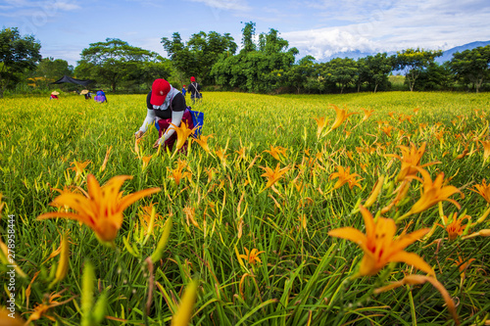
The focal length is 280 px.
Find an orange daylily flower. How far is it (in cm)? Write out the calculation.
Position in the image: (99, 206)
Edge pixels: (37, 217), (160, 189)
Size in pixels = √((160 − 37)² + (217 − 189)²) = 126 px
Physical size ≈ 12.0 cm
Depth = focal length × physical size / size in pixels = 280 × 12.0 / 126 = 26.7 cm
